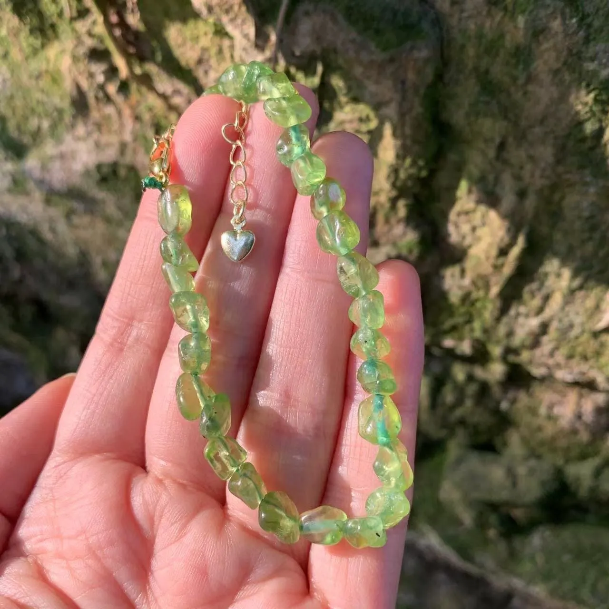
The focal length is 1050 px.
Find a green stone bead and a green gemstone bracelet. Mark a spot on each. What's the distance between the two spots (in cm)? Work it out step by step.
Green stone bead: at (279, 517), depth ≈ 17.2 cm
Green gemstone bracelet: at (354, 284), depth ≈ 18.0 cm
Offset in the image plane ≈ 4.0 cm
Depth offset = 18.0 - 17.2 = 0.8 cm
Total distance = √(offset in the image plane² + depth offset²) = √(4.0² + 0.8²) = 4.1 cm
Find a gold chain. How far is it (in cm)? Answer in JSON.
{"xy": [238, 167], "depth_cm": 19.0}
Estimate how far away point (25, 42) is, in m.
0.21
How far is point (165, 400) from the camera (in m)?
0.18
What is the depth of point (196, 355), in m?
0.18
